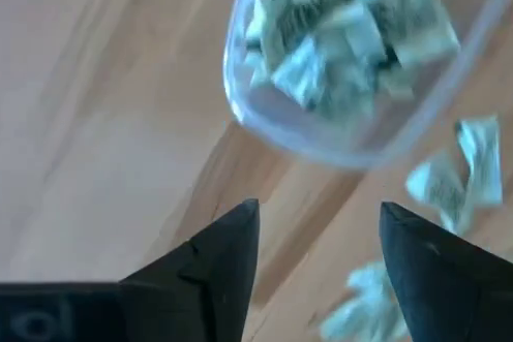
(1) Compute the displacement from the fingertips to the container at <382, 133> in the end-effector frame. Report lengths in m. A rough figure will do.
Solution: Right by 0.04 meters, up by 0.00 meters, forward by 0.10 meters
